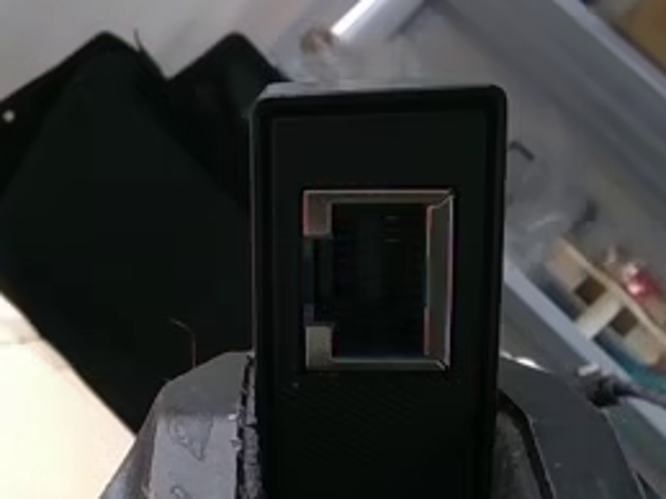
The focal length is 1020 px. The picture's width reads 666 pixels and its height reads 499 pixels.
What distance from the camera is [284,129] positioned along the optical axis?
0.269 ft

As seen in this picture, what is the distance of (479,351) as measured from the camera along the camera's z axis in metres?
0.08

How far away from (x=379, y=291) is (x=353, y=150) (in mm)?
12

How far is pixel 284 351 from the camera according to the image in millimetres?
82

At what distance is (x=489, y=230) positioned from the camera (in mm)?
82

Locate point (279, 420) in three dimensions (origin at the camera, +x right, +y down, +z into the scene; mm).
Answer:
(-4, 14, 83)

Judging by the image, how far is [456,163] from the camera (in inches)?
3.24

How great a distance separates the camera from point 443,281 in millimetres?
82

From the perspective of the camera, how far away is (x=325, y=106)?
0.08 meters

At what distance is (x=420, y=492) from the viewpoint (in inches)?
3.27

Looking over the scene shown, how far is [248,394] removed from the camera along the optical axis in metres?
0.08

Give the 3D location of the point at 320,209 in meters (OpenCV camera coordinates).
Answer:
(-0.001, -0.003, 0.082)

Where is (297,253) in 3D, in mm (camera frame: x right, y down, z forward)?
(-3, 0, 82)
